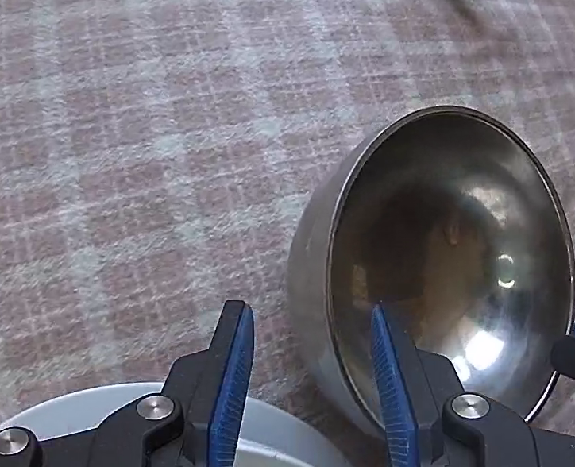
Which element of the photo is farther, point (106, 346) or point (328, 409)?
point (328, 409)

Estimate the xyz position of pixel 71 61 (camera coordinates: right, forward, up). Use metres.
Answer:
(-0.098, 0.193, 0.074)

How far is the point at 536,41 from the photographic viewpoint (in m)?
0.335

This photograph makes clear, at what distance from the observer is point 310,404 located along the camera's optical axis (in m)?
0.214

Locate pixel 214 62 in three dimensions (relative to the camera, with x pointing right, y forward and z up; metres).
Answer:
(-0.035, 0.221, 0.081)

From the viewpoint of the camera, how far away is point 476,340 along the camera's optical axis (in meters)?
0.208

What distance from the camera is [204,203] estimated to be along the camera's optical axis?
0.208 metres

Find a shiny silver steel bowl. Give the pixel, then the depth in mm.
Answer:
[448,263], 208 mm

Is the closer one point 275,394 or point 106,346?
point 106,346

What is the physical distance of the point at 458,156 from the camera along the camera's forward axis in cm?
19.8

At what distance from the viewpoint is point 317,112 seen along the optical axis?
0.784 ft

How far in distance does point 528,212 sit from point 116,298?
18.5cm

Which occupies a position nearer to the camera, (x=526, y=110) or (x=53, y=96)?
(x=53, y=96)

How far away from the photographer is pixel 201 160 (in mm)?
210

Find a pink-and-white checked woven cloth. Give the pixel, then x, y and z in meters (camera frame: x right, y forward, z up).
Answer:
(20,136), at (-0.113, 0.180, 0.038)

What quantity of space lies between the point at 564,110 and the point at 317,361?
309 mm

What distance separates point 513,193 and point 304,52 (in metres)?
0.127

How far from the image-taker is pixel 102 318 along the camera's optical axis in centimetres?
18.4
